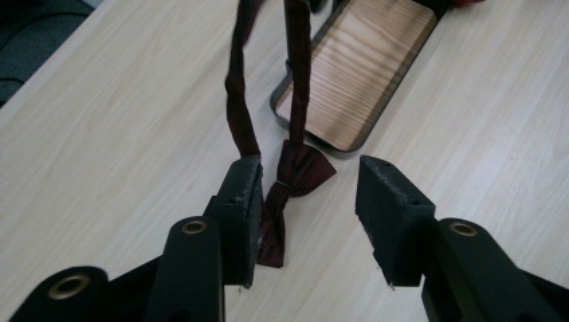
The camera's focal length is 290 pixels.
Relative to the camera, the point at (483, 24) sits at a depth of 31.4 cm.
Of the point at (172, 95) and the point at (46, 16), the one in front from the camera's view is the point at (172, 95).
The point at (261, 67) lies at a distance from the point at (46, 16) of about 138.3 cm.
